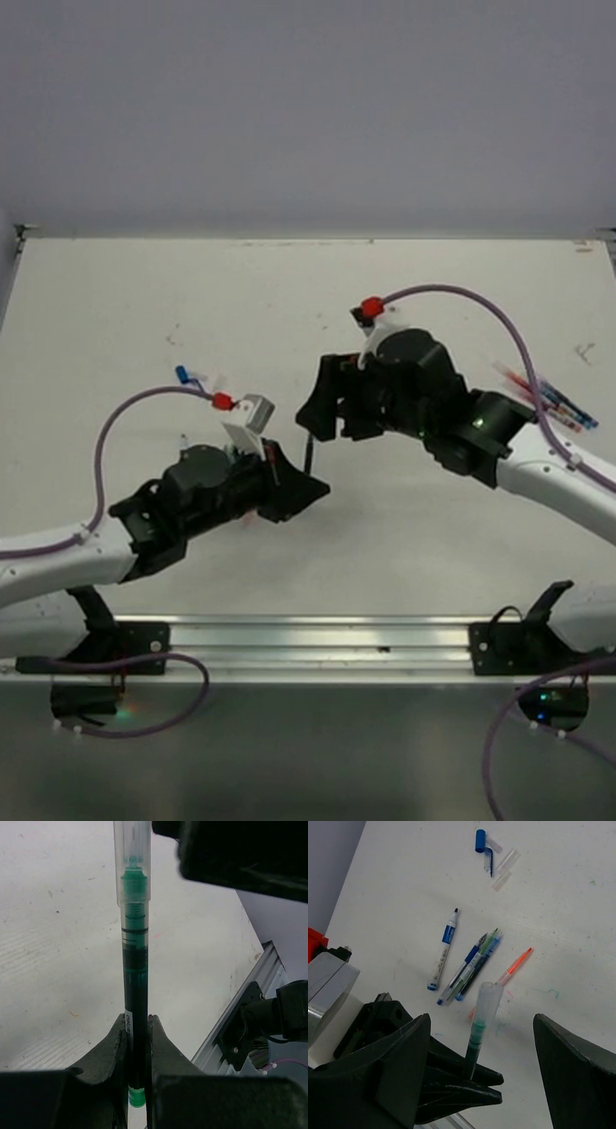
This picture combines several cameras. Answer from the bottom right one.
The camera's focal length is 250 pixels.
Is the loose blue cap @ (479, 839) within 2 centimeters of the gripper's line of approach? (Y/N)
N.
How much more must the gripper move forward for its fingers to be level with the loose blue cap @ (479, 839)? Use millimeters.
In the pointing direction, the distance still to close between the jaws and the loose blue cap @ (479, 839) is 332 millimeters.
